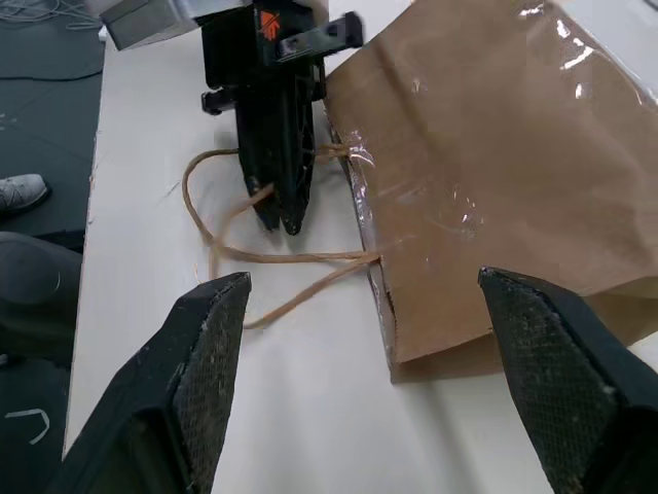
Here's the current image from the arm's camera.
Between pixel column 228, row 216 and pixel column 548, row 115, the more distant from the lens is pixel column 228, row 216.
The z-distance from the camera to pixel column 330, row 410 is 168 mm.
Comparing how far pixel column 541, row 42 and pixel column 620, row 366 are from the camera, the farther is pixel column 541, row 42.
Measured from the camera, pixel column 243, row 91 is 196 mm away.
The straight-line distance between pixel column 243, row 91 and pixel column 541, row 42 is 135 mm.
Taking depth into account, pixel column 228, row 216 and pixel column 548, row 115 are 154 mm apart.
